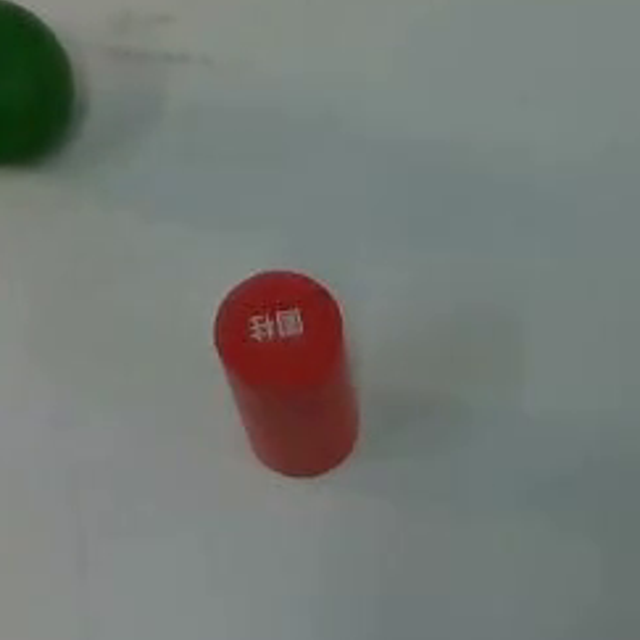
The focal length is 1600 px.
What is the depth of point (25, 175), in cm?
44.8
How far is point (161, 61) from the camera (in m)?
0.462
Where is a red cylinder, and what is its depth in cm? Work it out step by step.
Position in the image: (277, 333)
Edge pixels: (235, 393), (346, 353)
Span in the image = sqrt((346 - 235)^2 + (393 - 353)^2) = 118 px
Physical span: about 2.7 cm
Depth = focal length * physical span / span in the image = 1600 * 2.7 / 118 = 36.6 cm
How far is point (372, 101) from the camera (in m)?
0.456
